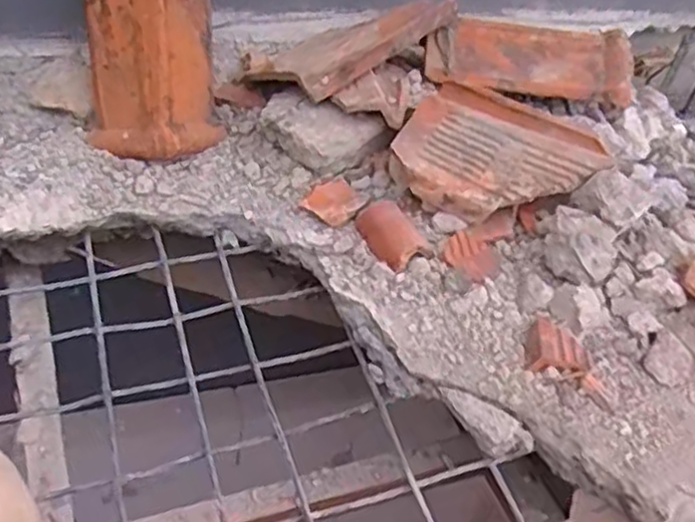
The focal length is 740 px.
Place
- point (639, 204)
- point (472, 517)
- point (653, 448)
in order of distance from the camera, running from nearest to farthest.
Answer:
point (653, 448) < point (639, 204) < point (472, 517)

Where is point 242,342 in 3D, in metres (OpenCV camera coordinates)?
(-0.128, 0.099, 0.900)

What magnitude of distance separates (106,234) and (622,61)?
835 mm

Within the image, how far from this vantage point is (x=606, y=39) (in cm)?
116.7

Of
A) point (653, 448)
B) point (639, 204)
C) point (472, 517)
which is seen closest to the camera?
point (653, 448)

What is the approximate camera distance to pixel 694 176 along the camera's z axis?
108.7 centimetres

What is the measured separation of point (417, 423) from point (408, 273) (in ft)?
0.80

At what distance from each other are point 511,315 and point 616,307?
12.7cm

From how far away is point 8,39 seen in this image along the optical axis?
1.03 m

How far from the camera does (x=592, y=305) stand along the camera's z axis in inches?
35.30

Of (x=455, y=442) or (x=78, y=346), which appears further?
(x=455, y=442)

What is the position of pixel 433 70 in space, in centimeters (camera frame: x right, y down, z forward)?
(13.1, -29.1, 113.0)

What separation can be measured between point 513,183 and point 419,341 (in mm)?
243

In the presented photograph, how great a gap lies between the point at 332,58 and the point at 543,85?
0.35 metres

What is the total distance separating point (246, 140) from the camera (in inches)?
42.05

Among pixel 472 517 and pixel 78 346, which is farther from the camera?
pixel 472 517

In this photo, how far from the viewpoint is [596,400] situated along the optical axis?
81.7 cm

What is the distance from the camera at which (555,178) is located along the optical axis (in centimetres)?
95.4

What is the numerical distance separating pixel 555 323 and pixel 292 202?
1.218ft

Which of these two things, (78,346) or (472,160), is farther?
(472,160)

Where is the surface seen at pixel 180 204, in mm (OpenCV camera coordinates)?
(-224, -76, 984)

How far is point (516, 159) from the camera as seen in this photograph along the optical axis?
967 mm

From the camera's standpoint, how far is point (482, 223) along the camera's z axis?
96.6cm
